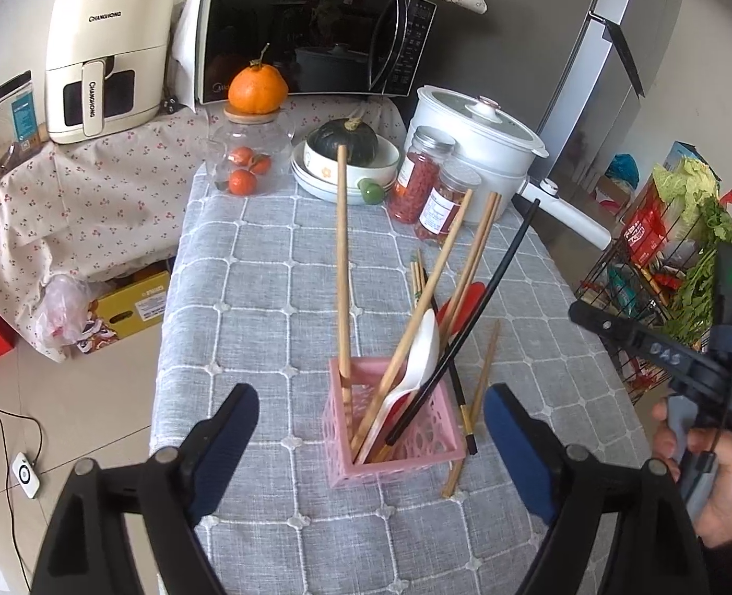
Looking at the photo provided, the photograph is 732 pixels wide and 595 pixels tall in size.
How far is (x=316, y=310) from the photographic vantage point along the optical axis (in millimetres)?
339

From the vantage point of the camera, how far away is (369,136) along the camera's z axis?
1.438 feet

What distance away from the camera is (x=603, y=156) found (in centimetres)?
84.7

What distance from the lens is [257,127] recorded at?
37.6cm

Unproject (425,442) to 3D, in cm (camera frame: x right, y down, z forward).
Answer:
(4.2, 10.3, 20.9)

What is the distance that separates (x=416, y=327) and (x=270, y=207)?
1.064 ft

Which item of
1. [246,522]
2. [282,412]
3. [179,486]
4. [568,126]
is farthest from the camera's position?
[568,126]

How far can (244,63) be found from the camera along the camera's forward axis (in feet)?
1.22

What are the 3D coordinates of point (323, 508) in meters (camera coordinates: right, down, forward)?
(-0.034, 0.166, 0.213)

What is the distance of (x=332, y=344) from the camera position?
31.7cm

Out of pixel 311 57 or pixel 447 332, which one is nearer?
pixel 447 332

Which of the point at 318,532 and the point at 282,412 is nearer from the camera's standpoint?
the point at 318,532

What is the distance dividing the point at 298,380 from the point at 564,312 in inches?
16.11

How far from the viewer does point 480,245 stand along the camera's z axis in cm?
18.2

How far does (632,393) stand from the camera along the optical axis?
465mm

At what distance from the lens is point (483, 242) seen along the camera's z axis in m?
0.18

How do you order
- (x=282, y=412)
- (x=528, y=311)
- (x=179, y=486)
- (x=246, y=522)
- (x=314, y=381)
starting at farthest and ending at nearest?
(x=528, y=311) → (x=314, y=381) → (x=282, y=412) → (x=246, y=522) → (x=179, y=486)

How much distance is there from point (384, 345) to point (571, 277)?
1091 mm

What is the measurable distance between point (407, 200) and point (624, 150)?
8.945ft

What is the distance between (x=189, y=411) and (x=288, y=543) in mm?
138

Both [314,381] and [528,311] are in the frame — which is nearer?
[314,381]

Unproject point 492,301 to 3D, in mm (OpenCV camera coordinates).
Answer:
(172, 5, 415)

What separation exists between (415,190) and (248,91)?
26.7cm
